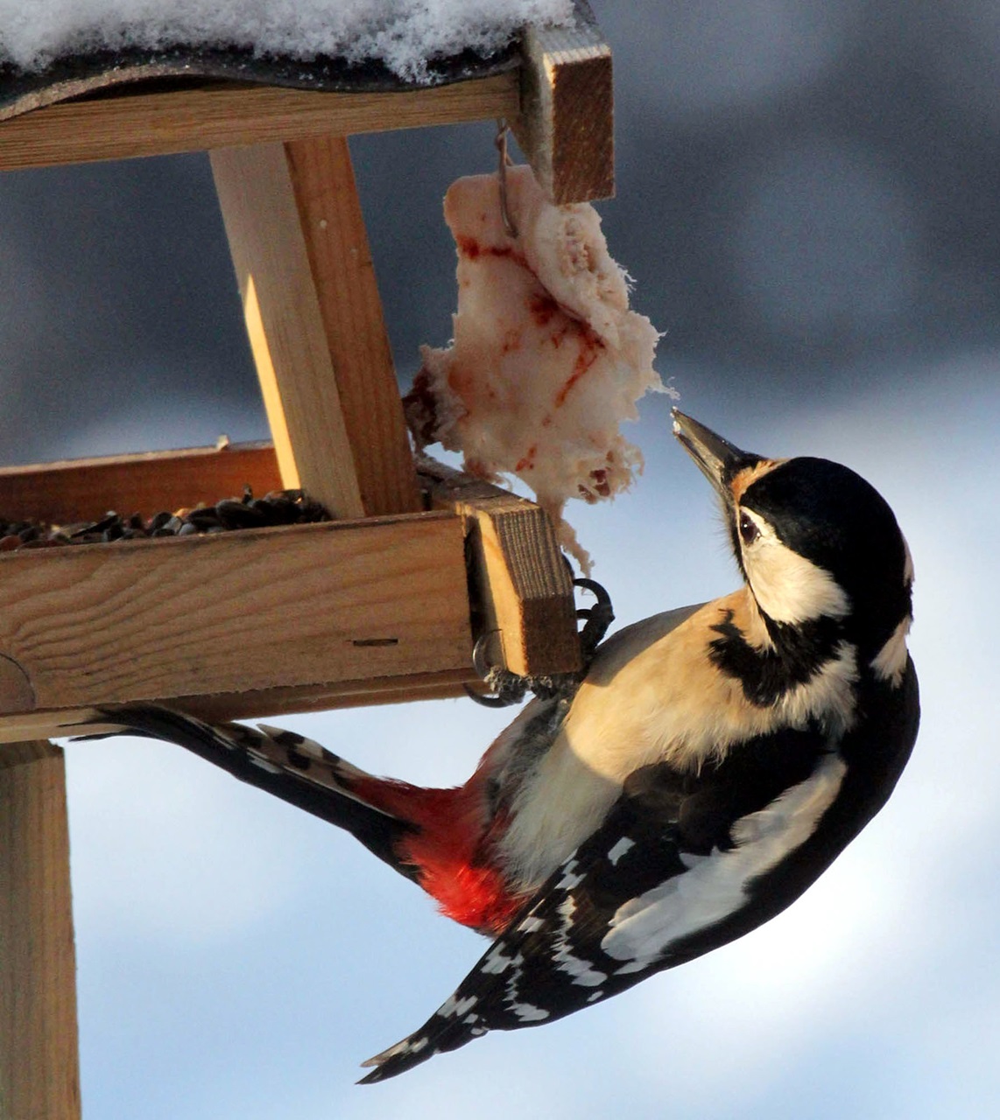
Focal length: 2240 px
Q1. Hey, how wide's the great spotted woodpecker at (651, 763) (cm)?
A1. My estimate is 6.8 cm.

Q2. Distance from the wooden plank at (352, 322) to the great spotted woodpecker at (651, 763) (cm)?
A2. approx 11.7 cm

